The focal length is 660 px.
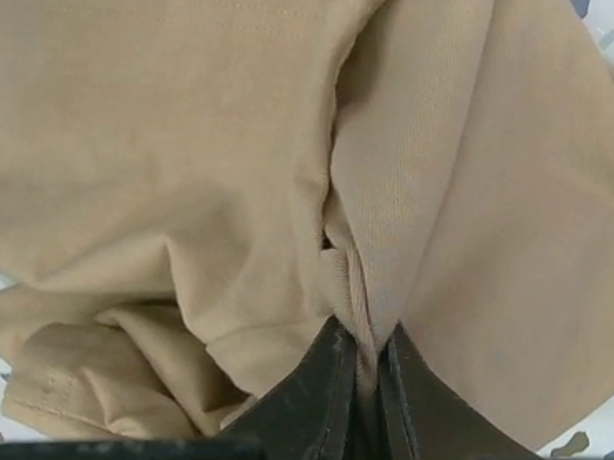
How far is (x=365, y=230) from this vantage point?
144 millimetres

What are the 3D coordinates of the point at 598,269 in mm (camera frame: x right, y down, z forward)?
(107, 15, 231)

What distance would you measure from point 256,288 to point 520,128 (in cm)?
10.9

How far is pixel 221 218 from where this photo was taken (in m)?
0.248

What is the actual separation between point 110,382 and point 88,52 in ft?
0.392

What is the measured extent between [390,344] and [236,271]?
0.129 m

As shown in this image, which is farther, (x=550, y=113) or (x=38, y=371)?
(x=38, y=371)

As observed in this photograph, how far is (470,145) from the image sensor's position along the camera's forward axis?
0.704 feet

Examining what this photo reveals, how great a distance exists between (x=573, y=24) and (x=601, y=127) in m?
0.036

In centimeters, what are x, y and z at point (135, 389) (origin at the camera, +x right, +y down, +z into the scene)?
(-6.2, 5.8, 24.1)

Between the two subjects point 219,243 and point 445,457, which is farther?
point 219,243

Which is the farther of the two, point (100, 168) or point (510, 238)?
point (100, 168)

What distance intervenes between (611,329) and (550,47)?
10.9cm

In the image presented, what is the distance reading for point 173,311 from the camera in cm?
26.5

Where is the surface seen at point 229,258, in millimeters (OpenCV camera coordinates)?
(-28, 11, 246)

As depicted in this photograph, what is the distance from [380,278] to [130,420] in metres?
0.137

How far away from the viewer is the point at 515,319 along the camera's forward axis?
0.745ft

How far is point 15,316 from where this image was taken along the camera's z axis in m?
0.277

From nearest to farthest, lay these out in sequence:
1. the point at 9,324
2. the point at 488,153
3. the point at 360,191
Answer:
the point at 360,191 → the point at 488,153 → the point at 9,324

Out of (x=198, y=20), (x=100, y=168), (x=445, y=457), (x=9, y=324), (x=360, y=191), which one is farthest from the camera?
(x=9, y=324)

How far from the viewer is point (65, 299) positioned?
266 millimetres

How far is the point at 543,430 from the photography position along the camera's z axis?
0.804ft

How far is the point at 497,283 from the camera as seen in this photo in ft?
0.728
